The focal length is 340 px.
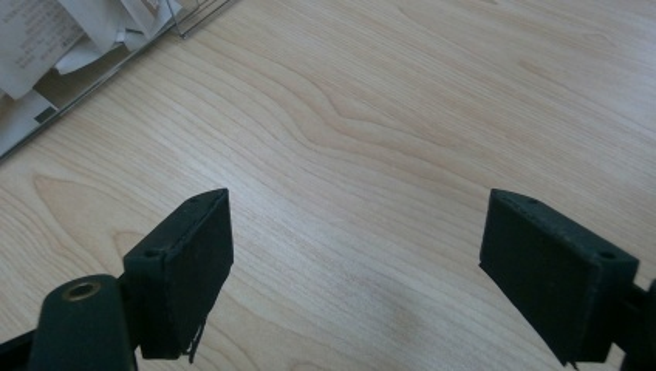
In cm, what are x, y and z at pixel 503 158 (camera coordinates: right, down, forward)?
(9.6, -1.5, 18.2)

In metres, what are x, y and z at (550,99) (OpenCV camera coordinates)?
(0.136, -0.052, 0.204)

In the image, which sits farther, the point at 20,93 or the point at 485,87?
the point at 485,87

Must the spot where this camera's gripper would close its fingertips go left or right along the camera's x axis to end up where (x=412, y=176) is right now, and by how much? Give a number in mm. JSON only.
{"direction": "right", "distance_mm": 35}

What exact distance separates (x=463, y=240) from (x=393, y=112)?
0.082 meters

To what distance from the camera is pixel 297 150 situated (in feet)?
0.588

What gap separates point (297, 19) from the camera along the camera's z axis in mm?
232

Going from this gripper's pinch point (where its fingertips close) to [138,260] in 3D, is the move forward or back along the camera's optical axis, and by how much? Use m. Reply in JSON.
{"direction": "back", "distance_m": 0.050}

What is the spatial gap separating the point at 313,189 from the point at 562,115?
0.513ft

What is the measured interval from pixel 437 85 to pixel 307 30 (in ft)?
0.310

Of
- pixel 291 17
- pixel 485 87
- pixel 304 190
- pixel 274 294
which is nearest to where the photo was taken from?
pixel 274 294

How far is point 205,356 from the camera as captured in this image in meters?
0.132

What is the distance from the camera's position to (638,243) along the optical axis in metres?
0.161

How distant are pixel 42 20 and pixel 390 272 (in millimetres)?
198

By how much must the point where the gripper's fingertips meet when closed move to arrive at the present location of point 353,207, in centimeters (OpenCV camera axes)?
(0.4, 0.5, 5.2)

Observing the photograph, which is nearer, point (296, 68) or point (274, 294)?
point (274, 294)

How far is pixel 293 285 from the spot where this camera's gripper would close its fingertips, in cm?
5.5

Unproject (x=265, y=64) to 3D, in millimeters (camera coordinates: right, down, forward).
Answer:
(-39, -76, 210)

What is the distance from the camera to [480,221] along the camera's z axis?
0.536 ft

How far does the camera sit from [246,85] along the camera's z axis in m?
0.200

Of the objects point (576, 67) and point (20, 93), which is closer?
point (20, 93)

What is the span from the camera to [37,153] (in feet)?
0.565

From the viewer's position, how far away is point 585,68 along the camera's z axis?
21.8 centimetres

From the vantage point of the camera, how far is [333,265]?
15.1cm

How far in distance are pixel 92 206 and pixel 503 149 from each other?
21.3cm

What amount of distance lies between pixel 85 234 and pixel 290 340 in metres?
0.105

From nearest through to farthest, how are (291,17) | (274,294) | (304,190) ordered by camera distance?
(274,294) < (304,190) < (291,17)
